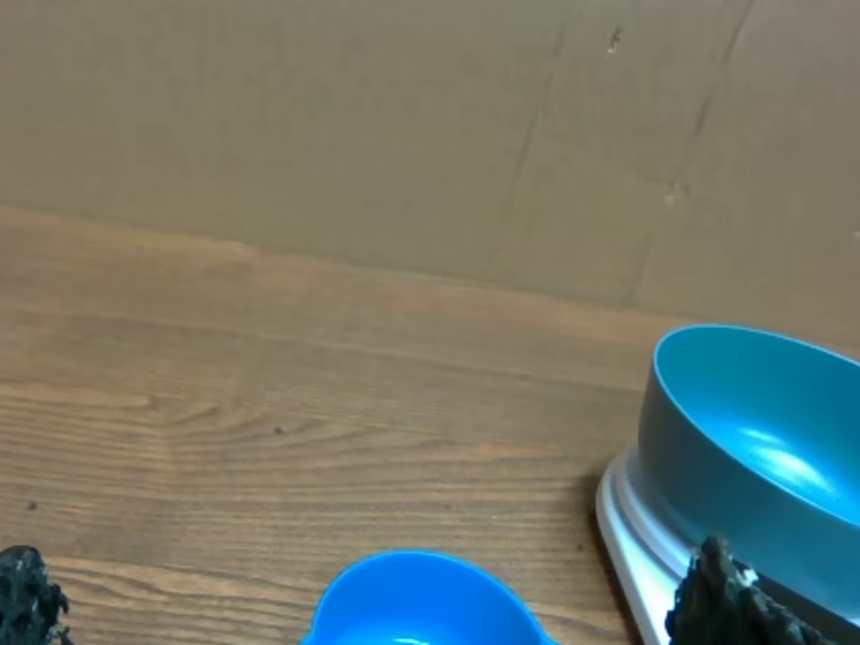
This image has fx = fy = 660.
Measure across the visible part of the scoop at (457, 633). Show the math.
Physical size ≈ 8.5 cm
Endpoints: (310, 633), (547, 633)
Size in the image = 547 - 310 = 237 px
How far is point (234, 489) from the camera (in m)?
0.335
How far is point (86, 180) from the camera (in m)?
0.568
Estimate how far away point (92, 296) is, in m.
0.469
